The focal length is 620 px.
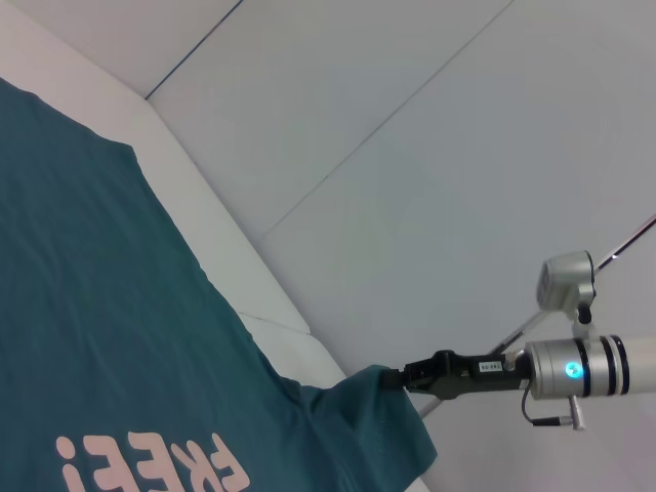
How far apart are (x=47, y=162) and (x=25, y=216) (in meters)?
0.124

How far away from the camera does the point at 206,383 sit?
1.740 feet

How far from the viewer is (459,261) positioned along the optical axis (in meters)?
0.890

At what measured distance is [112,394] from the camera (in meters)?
0.412

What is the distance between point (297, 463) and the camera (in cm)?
54.4

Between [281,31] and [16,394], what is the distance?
87.7 centimetres

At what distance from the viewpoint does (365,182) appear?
0.973m

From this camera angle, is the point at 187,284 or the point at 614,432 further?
the point at 614,432

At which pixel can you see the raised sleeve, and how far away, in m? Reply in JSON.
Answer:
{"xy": [378, 420], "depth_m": 0.658}

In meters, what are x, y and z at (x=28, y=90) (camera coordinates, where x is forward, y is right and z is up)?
(0.705, -0.328, 0.179)

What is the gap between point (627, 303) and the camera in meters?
0.797

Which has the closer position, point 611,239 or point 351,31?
point 611,239

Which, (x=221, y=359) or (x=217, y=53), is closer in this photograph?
(x=221, y=359)

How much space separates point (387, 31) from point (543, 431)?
0.642 metres

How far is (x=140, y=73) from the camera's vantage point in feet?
3.666

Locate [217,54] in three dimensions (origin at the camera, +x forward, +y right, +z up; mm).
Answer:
(1128, -186, 352)

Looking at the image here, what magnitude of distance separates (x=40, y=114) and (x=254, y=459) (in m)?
0.432

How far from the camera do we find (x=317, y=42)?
1.054m
